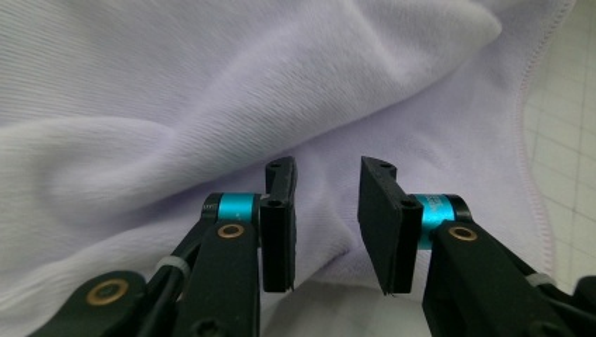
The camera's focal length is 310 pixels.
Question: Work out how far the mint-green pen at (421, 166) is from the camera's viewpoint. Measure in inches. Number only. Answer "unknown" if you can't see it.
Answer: unknown

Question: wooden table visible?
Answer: No

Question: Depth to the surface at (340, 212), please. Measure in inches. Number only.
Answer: 5.0

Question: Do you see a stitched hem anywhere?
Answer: Yes

